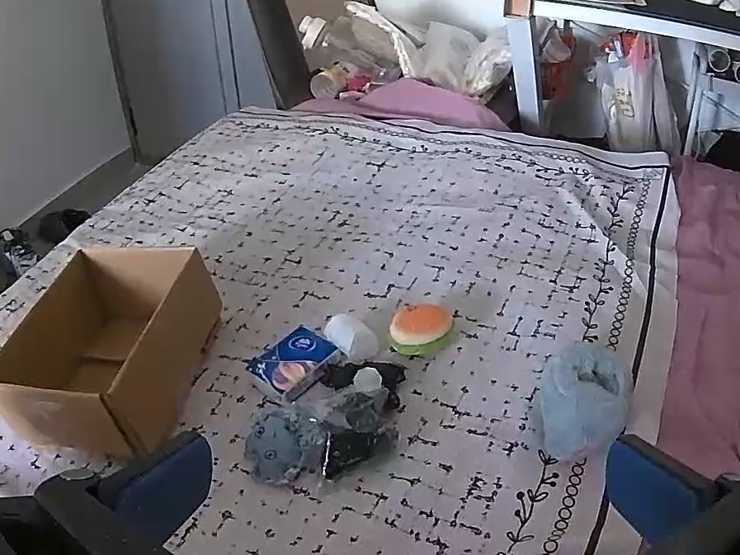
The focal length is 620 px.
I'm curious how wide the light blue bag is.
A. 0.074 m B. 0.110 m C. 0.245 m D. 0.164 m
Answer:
A
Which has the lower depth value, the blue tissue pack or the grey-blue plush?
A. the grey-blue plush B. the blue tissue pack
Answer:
A
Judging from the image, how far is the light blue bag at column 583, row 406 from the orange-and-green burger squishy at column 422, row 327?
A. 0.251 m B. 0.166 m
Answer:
B
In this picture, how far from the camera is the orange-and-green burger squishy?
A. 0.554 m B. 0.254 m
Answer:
A
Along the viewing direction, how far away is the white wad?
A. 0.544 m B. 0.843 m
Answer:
A
